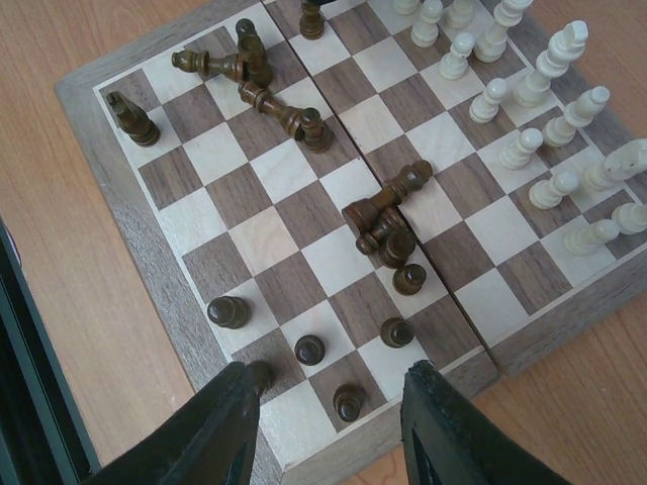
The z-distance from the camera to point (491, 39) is 0.230 meters.
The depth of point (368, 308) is 0.213 meters.
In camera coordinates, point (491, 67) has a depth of 0.243 meters.
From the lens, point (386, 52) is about 0.246 meters away.
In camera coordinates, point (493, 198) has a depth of 0.224 meters.
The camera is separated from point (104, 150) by 0.238 meters.
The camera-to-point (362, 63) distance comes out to 0.244 meters.
